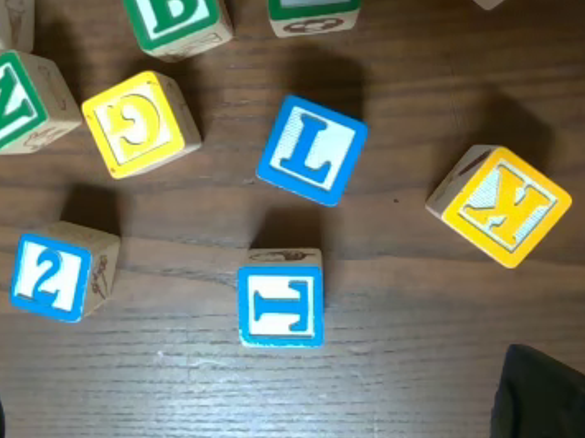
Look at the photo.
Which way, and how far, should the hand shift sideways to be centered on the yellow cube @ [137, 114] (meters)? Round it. left by 0.03 m
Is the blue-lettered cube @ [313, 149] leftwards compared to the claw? no
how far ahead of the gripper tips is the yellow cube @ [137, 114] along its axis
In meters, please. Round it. 0.11 m
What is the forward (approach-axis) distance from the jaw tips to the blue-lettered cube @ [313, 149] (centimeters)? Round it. 10 cm
